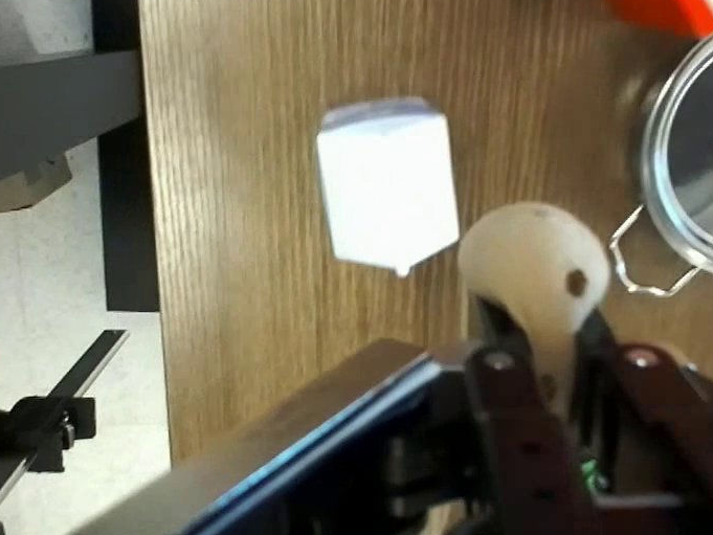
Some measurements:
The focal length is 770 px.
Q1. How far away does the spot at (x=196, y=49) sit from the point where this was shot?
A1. About 29.7 cm

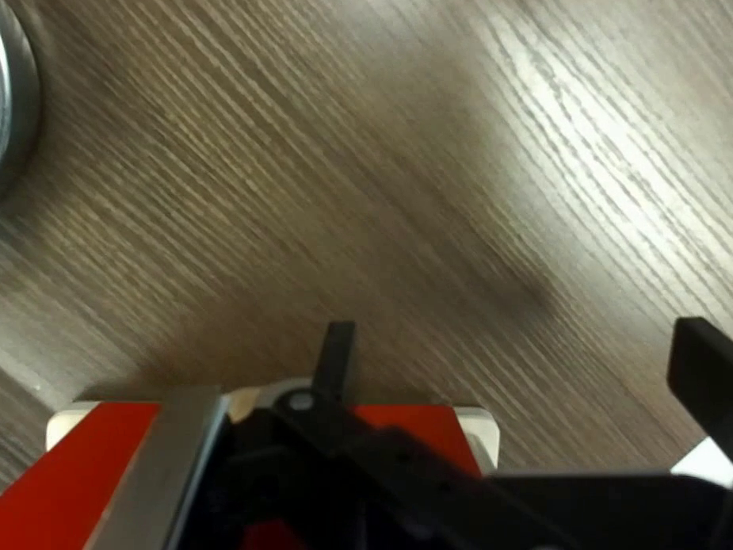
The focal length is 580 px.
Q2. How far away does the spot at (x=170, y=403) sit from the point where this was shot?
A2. About 11.3 cm

